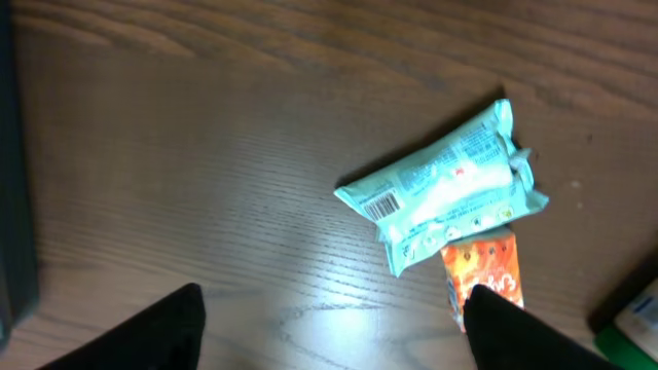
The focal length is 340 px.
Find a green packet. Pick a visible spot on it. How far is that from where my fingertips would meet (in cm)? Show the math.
Where the fingertips would meet: pixel (328, 303), depth ≈ 9.5 cm
Green packet: pixel (453, 190), depth ≈ 22.8 cm
Forward = object depth − fingertip depth = 22.8 − 9.5 = 13.3 cm
Right of the fingertips ≈ 8.5 cm
Down from the fingertips ≈ -3.0 cm
Total distance = √(forward² + right² + down²) = √(13.3² + 8.5² + (-3.0)²) = 16.1 cm
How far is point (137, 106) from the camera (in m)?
0.247
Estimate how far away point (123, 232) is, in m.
0.277
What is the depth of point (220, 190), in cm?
26.3
